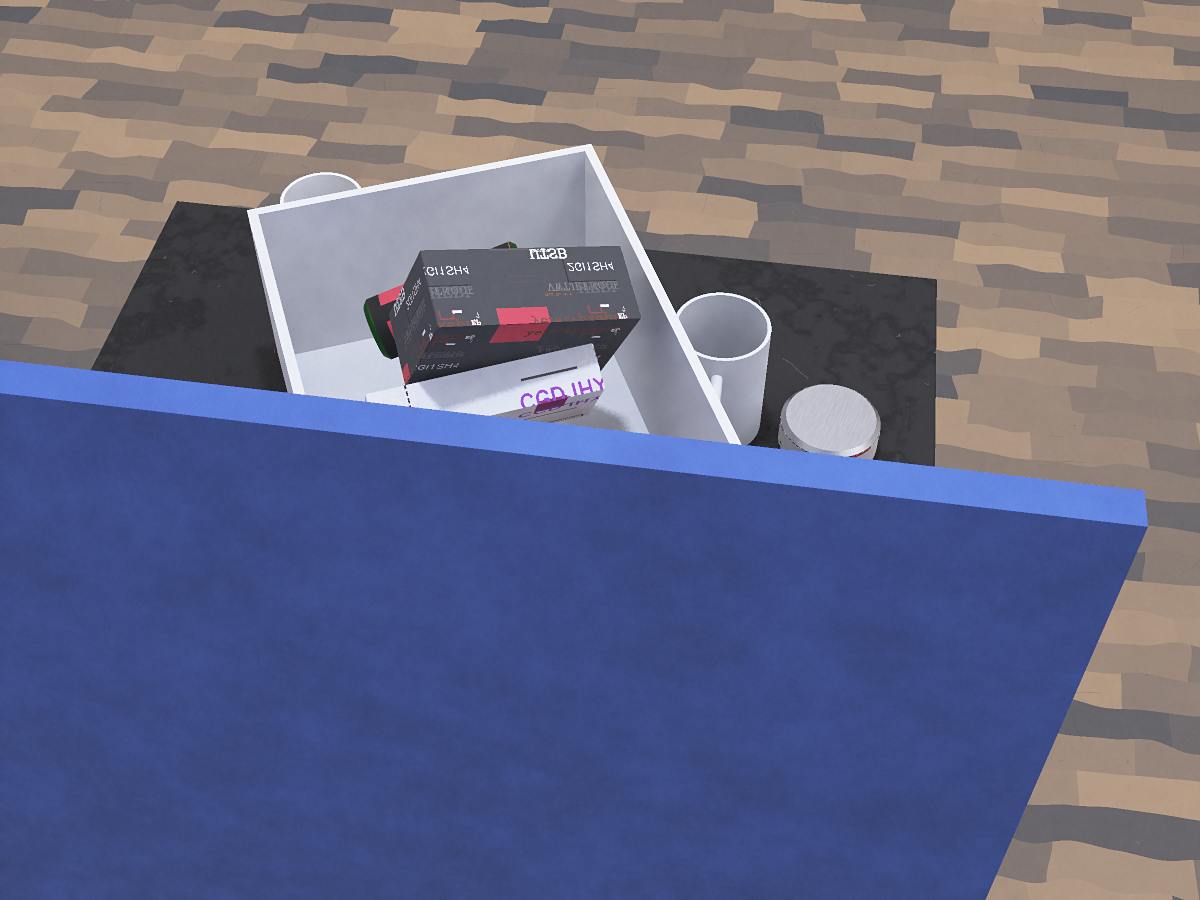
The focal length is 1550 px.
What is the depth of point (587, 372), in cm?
120.3
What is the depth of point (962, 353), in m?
2.336
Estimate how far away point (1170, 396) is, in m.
2.279
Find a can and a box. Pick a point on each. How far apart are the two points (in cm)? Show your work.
Can: pixel (829, 422), depth ≈ 131.7 cm
Box: pixel (510, 307), depth ≈ 114.9 cm
Difference across the image ≈ 27.4 cm
Depth difference = 131.7 - 114.9 = 16.8 cm
Distance = √(difference across the image² + depth difference²) = √(27.4² + 16.8²) = 32.1 cm
